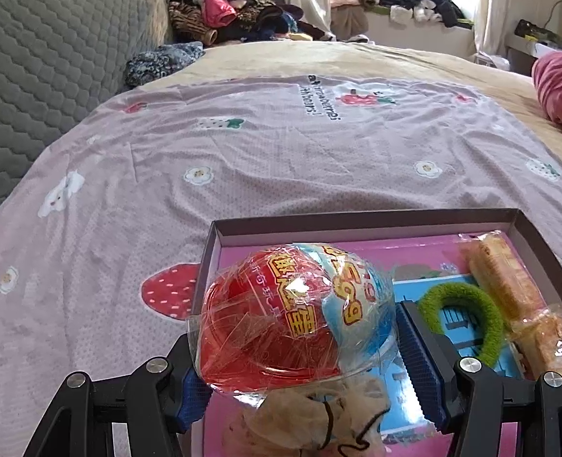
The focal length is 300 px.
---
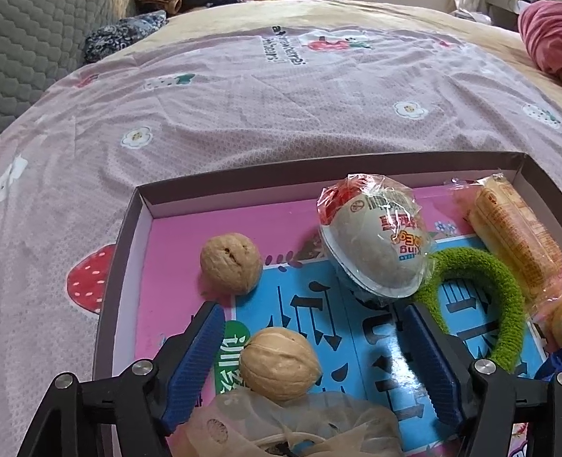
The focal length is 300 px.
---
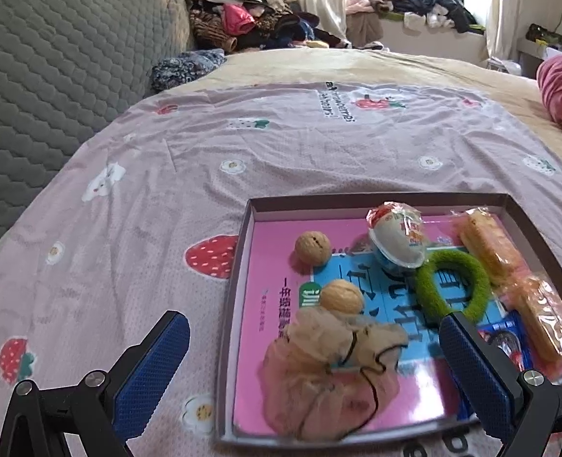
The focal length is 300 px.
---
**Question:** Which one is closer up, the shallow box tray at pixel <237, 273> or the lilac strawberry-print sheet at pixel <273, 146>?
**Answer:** shallow box tray

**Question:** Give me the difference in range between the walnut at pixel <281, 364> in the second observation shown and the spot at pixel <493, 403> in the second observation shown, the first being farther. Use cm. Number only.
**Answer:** 5.7

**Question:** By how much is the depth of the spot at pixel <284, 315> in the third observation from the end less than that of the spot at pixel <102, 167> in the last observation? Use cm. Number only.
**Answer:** 35.6

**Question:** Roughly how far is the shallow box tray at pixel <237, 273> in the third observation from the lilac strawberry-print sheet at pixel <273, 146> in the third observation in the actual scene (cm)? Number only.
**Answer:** 23.9

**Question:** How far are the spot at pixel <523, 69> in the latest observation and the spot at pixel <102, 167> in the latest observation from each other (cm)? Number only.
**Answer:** 325.9

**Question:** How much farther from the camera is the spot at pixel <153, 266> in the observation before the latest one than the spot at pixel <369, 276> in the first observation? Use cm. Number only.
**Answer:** 7.8

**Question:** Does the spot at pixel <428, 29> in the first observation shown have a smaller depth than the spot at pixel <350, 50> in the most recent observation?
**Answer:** No

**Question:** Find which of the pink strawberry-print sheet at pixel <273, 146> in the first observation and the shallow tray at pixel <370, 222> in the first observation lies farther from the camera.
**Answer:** pink strawberry-print sheet

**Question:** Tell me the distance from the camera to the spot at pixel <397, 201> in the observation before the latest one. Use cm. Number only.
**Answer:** 12.8

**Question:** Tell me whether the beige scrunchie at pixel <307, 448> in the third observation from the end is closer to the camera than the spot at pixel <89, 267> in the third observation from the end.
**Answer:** Yes

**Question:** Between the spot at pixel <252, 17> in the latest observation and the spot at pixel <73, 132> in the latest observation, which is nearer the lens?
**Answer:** spot at pixel <73, 132> in the latest observation

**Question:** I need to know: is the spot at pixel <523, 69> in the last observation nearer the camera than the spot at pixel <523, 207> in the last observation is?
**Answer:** No

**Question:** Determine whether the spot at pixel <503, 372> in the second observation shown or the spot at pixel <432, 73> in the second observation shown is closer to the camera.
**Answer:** spot at pixel <503, 372> in the second observation shown

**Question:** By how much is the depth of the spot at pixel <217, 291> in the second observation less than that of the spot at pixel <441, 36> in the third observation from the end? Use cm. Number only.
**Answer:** 180.0

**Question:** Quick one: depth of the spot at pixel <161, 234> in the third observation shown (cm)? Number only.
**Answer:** 31.4

